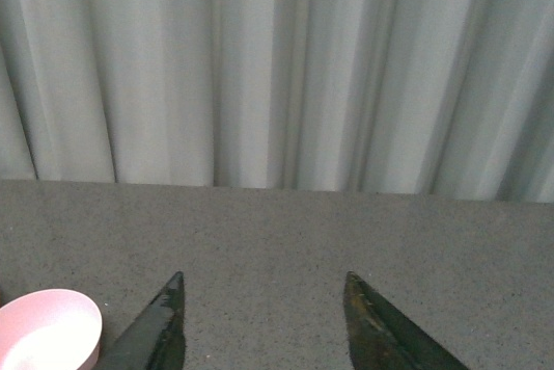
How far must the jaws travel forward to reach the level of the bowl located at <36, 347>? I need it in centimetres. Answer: 20.9
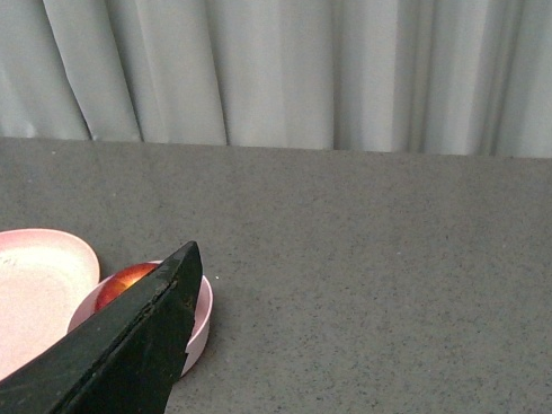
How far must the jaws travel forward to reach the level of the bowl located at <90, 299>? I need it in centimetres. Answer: 20.4
